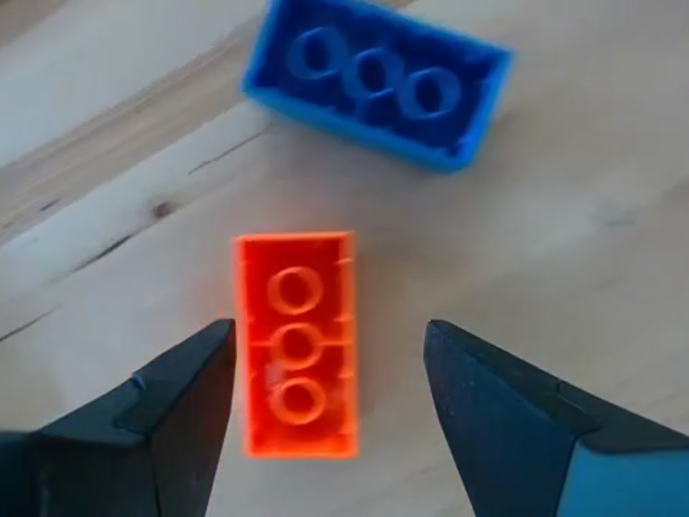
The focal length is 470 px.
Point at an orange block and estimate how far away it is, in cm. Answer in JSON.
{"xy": [297, 335], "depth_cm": 13.2}
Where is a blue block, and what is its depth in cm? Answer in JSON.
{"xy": [381, 78], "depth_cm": 12.7}
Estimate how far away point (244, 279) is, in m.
0.13
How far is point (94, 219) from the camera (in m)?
0.15
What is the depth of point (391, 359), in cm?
14.6
